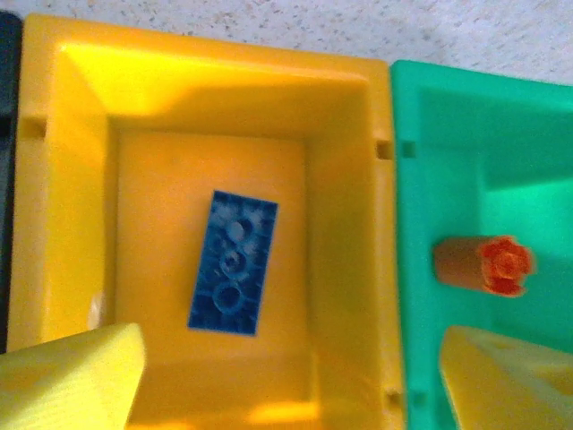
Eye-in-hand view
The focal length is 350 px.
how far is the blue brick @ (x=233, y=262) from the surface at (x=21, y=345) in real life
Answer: 8.5 centimetres
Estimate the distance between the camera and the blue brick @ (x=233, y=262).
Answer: 16.3 centimetres
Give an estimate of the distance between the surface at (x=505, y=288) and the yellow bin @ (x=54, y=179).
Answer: 20.3 centimetres
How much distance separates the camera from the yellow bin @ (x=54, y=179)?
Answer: 10.1 centimetres
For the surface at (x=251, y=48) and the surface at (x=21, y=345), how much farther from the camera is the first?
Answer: 2.3 centimetres
